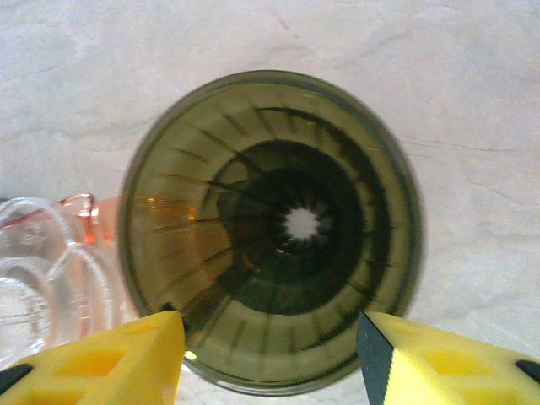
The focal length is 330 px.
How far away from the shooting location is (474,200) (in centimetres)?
16.1

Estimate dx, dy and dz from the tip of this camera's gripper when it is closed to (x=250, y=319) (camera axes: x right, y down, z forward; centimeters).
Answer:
(-0.8, 1.2, 4.0)

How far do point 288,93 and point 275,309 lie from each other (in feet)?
0.281

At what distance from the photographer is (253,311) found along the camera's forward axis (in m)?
0.137

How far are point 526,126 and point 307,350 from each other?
14.6 cm

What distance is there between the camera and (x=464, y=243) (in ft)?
0.532

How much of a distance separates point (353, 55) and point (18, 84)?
259 millimetres

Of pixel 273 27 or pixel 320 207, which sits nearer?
pixel 320 207

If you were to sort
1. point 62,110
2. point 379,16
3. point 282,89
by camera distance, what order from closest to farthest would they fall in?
point 282,89 < point 379,16 < point 62,110

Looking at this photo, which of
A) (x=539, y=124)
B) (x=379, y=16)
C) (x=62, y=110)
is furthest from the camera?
(x=62, y=110)

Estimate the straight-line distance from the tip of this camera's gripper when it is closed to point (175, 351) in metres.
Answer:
0.026

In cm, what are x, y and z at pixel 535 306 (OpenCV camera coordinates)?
(12.5, 4.8, 15.2)

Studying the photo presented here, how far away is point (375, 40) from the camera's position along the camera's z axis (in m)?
0.177

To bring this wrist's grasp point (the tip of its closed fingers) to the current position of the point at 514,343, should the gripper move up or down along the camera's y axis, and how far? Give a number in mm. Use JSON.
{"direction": "down", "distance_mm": 31}

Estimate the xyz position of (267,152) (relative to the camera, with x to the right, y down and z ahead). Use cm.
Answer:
(0.0, -2.2, 14.3)

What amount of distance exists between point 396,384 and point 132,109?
0.223 metres

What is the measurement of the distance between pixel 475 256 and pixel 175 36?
0.219 metres

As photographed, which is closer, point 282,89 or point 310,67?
point 282,89

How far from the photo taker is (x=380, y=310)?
0.321 feet

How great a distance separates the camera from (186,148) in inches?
5.03

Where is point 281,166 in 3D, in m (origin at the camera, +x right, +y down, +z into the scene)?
(0.007, -0.017, 0.152)

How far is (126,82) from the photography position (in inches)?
8.99

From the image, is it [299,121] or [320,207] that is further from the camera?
[320,207]

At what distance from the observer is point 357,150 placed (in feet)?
0.358

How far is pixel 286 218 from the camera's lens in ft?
0.609

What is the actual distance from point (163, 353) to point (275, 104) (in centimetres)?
8.4

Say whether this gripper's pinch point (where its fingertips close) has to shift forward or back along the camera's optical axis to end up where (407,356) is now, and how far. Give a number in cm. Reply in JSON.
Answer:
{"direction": "back", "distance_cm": 2.8}
